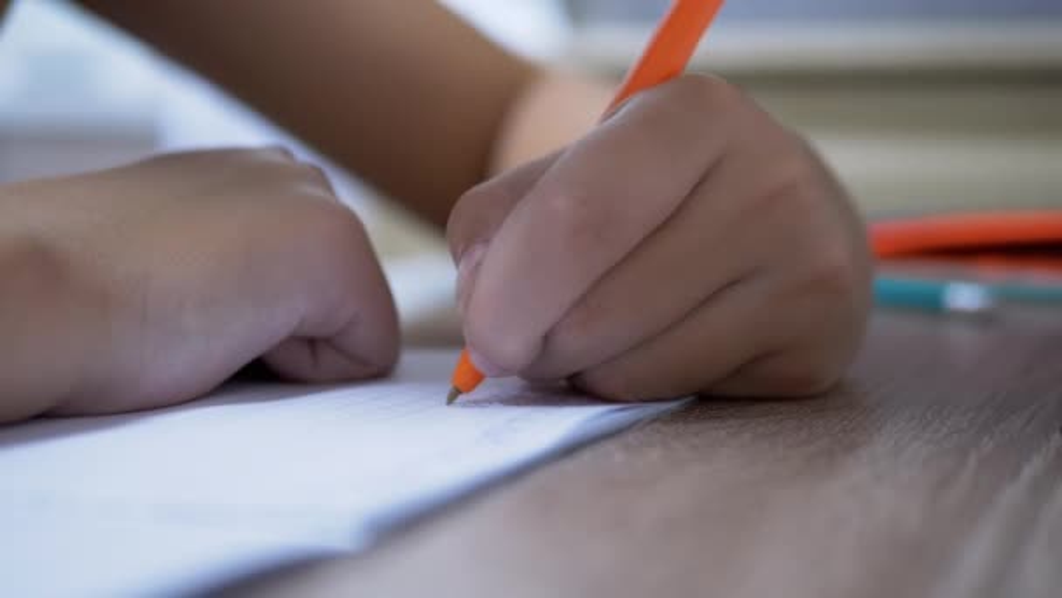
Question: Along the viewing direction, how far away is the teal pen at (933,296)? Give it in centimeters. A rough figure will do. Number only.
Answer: 46

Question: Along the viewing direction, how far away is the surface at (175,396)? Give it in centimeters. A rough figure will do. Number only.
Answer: 27

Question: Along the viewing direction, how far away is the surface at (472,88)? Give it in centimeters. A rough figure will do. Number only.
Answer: 47

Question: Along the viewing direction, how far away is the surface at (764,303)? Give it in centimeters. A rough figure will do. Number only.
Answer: 28

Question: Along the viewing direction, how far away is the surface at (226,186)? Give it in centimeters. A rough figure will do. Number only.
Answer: 29

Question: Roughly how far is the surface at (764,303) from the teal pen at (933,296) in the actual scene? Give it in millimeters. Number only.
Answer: 201

